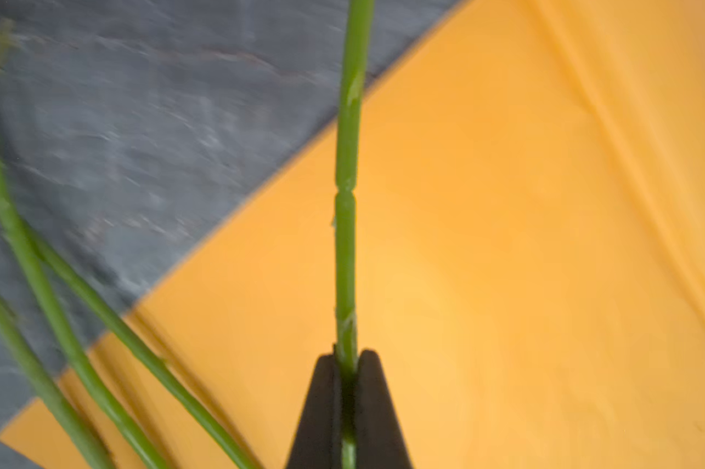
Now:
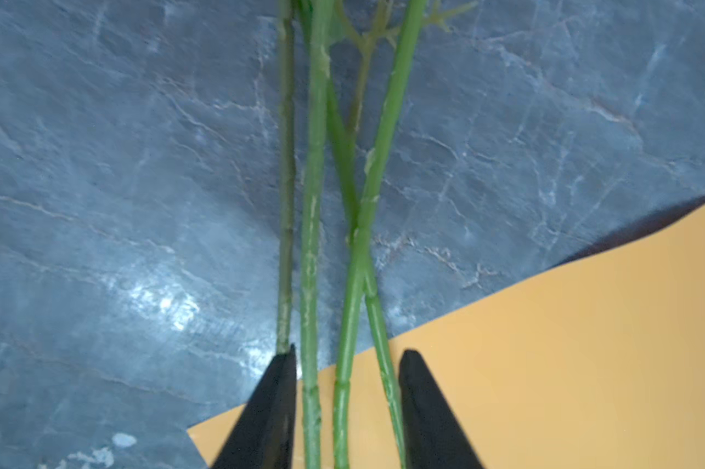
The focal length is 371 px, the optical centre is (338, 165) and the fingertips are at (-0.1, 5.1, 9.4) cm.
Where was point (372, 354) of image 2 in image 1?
[113, 337]
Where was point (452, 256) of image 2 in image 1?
[151, 220]
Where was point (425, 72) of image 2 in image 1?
[43, 82]
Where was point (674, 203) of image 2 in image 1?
[331, 106]
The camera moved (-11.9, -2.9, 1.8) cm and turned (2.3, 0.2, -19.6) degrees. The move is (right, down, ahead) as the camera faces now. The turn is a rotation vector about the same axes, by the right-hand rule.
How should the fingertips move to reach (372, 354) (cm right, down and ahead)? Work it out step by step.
In image 1: (113, 337)
Lens distortion: small
Corrected for the turn = (113, 337) rotated by (-2.3, -0.2, 19.6) degrees = (60, 268)
Parallax in x = 60 - 372 = -312 px
Pixels from centre = 60 - 338 = -278 px
Depth = (focal length · move right - pixels from centre · move ahead) / parallax = (371 · (-11.9) - (-278) · 1.8) / (-312) = (-4414.9 - (-500.4)) / (-312) = -3914.5 / (-312) = 12.5 cm
Right of the camera ≈ 1.1 cm
Down from the camera ≈ 5.9 cm
Offset = (right, down, depth) - fingertips = (1.1, 5.9, 12.5) - (-0.1, 5.1, 9.4) = (1.2, 0.8, 3.1) cm
Between the fingers? no
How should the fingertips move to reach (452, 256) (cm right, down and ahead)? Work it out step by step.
In image 1: (151, 220)
Lens distortion: small
Corrected for the turn = (151, 220) rotated by (-2.3, -0.2, 19.6) degrees = (139, 168)
Parallax in x = 139 - 452 = -313 px
Pixels from centre = 139 - 338 = -199 px
Depth = (focal length · move right - pixels from centre · move ahead) / parallax = (371 · (-11.9) - (-199) · 1.8) / (-313) = (-4414.9 - (-358.2)) / (-313) = -4056.7 / (-313) = 13.0 cm
Right of the camera ≈ 3.9 cm
Down from the camera ≈ 2.9 cm
Offset = (right, down, depth) - fingertips = (3.9, 2.9, 13.0) - (-0.1, 5.1, 9.4) = (4.0, -2.2, 3.6) cm
Between the fingers? no
